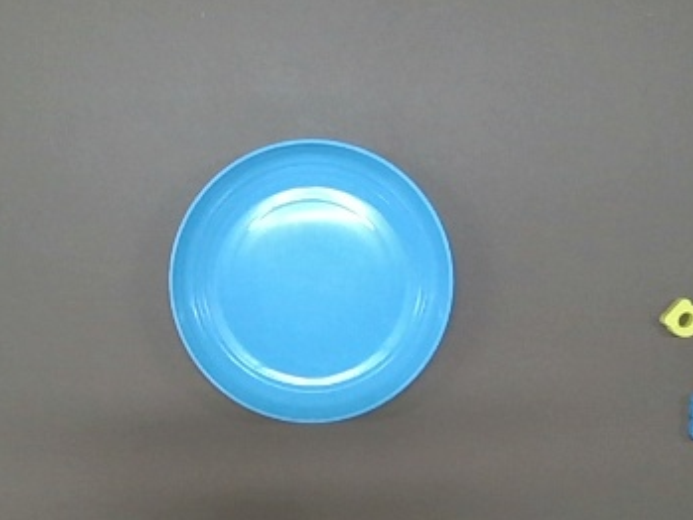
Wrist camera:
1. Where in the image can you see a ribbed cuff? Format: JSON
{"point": null}
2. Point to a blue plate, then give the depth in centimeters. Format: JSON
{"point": [310, 284], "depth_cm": 55.5}
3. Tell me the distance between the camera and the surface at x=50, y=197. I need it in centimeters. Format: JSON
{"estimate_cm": 55.0}
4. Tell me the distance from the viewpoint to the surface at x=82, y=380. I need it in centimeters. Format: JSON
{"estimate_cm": 55.3}
